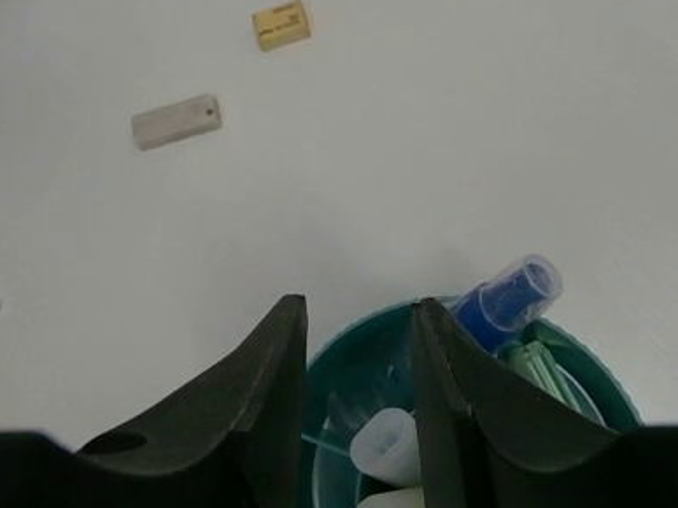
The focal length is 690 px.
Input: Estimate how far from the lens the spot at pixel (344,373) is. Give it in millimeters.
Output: 296 mm
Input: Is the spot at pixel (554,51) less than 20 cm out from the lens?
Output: nope
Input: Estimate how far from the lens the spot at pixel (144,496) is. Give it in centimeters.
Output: 4.5 cm
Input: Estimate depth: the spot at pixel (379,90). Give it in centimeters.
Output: 41.0 cm
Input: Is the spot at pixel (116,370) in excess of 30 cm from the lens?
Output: yep
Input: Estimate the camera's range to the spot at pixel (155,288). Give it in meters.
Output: 0.409 m
